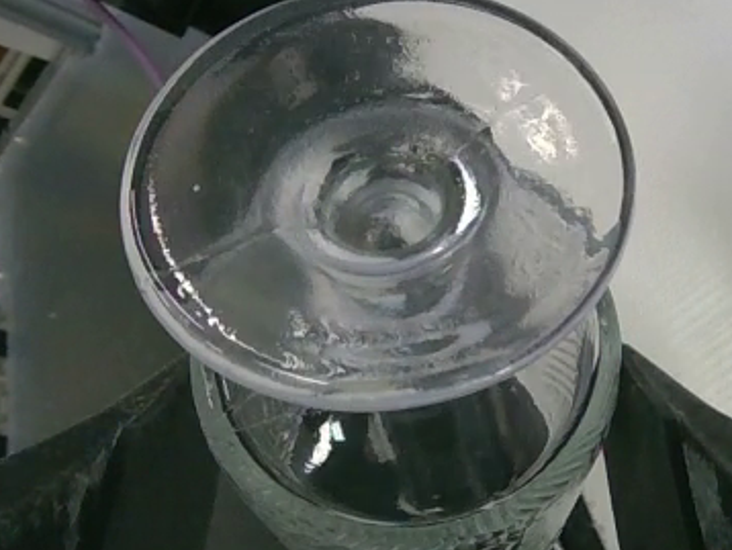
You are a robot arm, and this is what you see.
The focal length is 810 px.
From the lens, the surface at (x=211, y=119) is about 8.7 cm away.
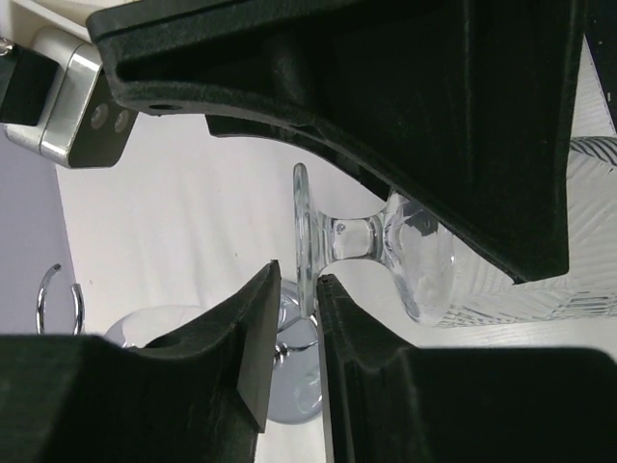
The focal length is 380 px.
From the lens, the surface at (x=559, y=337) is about 27.1 cm away.
